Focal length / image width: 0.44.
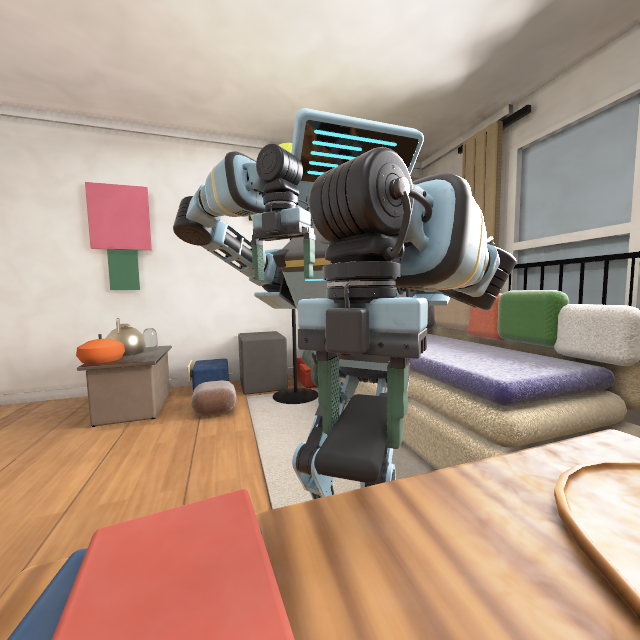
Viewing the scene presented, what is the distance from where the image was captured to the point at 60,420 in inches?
95.06

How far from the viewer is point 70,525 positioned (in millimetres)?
1302

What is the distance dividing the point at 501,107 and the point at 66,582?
3.859 m

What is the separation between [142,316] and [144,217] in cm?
100.0

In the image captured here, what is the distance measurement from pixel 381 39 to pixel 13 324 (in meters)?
3.879

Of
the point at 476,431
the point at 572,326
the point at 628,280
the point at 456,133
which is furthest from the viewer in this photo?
the point at 456,133

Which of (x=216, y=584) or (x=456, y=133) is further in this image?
(x=456, y=133)

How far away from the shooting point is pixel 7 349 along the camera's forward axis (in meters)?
2.793

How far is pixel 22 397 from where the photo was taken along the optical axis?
2.833 meters

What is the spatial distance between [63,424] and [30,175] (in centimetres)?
227.3

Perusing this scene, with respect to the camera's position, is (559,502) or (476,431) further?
(476,431)

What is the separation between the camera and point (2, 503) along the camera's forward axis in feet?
4.754

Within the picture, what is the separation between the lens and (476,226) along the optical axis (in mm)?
304

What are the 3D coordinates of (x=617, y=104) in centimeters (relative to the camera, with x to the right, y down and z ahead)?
(208.5, -151.0, 209.8)

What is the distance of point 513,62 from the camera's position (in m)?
2.242

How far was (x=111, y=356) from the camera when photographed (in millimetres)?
2336

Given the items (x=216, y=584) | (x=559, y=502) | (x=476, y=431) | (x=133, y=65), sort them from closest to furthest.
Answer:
(x=216, y=584)
(x=559, y=502)
(x=476, y=431)
(x=133, y=65)

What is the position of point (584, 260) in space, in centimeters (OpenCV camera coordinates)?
(199.1, -44.8, 225.3)

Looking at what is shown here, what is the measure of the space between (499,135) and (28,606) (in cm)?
372.6

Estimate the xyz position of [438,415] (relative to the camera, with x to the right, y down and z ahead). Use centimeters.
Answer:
(65.6, 52.9, 165.8)

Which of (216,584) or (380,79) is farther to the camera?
(380,79)

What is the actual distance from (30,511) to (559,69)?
437.6 centimetres

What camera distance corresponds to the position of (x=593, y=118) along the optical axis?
2.234 meters
